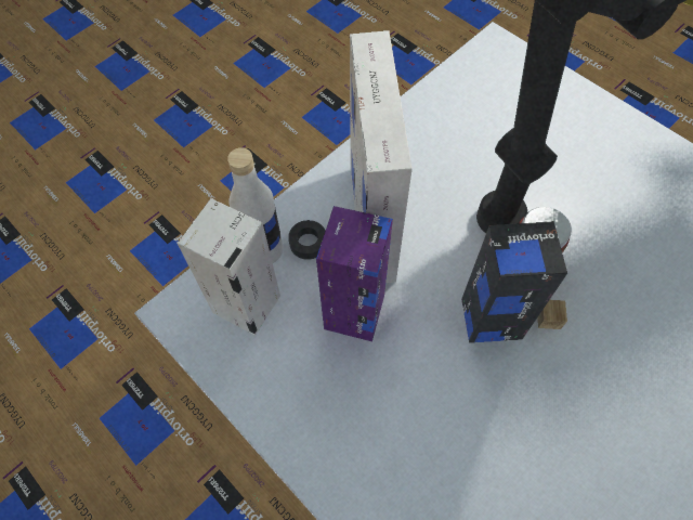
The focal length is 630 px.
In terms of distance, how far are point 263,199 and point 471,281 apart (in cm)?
29.6

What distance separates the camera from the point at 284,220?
982 millimetres

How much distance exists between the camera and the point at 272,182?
184.0 centimetres

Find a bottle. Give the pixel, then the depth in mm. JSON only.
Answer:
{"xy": [255, 198], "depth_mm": 804}

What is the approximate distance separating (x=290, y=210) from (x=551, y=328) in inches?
16.77

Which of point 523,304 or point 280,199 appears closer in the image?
point 523,304

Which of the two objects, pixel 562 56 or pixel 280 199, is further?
pixel 280 199

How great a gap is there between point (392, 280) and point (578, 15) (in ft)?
1.480

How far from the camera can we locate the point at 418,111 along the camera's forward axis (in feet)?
3.547

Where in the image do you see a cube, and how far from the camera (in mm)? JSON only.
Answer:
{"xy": [553, 315], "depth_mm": 872}

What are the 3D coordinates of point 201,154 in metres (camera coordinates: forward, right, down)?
(1.891, -0.443, -0.323)

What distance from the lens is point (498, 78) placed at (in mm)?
1112

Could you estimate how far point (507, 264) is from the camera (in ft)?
2.321

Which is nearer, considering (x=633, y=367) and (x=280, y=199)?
(x=633, y=367)

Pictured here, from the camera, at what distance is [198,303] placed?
0.917m

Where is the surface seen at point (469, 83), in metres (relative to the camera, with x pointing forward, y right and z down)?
(1.108, 0.214, -0.308)

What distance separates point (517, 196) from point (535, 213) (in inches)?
1.55

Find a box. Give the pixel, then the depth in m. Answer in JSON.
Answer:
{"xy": [353, 271], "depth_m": 0.706}

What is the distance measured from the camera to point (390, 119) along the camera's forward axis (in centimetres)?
71.0

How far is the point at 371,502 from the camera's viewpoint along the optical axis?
2.591 feet
